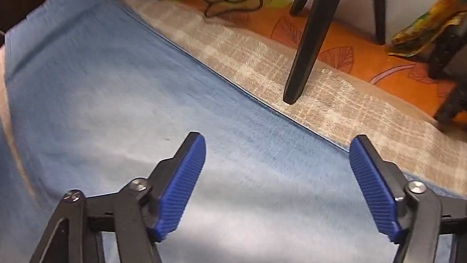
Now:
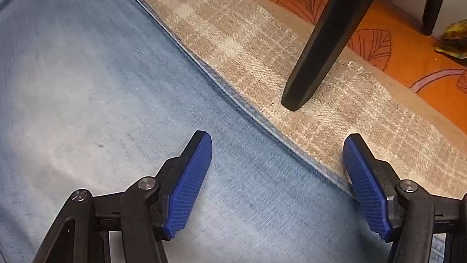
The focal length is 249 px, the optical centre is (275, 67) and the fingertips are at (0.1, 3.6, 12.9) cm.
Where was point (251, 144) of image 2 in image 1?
[269, 122]
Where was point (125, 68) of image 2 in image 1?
[176, 90]
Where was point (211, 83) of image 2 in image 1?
[239, 91]
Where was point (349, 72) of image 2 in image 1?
[323, 76]
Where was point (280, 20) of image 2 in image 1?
[275, 49]
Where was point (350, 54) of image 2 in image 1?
[323, 65]
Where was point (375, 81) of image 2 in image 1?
[341, 79]
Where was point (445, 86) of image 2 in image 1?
[397, 77]
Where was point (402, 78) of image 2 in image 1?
[363, 76]
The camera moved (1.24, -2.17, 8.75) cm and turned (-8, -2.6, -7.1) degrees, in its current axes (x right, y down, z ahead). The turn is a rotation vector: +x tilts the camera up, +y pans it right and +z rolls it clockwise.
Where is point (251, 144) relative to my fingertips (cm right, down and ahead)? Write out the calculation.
Match in image 1: (269, 122)
Lens distortion: small
Without the rotation = (269, 122) rotated by (8, 2.6, 7.1) degrees = (276, 86)
Shift in y = 86 - 144 = -58 px
Pixels from centre = 86 - 67 = 19 px
Depth = (focal length * move down - pixels from centre * move ahead) / shift = (249 * (-2.17) - 19 * 8.75) / (-58) = (-540.33 - 166.25) / (-58) = -706.58 / (-58) = 12.2 cm
Right of the camera = (x - centre x) * depth / focal length = (251 - 275) * 12.2 / 249 = -1.2 cm
Down from the camera = (y - centre y) * depth / focal length = (144 - 67) * 12.2 / 249 = 3.8 cm
Offset = (right, down, depth) - fingertips = (-1.2, 3.8, 12.2) - (0.1, 3.6, 12.9) = (-1.3, 0.2, -0.7) cm
Between the fingers? yes
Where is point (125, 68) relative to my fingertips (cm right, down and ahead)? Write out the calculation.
Match in image 1: (176, 90)
Lens distortion: too large to triangulate
Depth ≈ 13.9 cm
Right of the camera ≈ -9.6 cm
Down from the camera ≈ 0.1 cm
Offset = (right, down, depth) - fingertips = (-9.6, 0.1, 13.9) - (0.1, 3.6, 12.9) = (-9.7, -3.5, 1.0) cm
Between the fingers? no
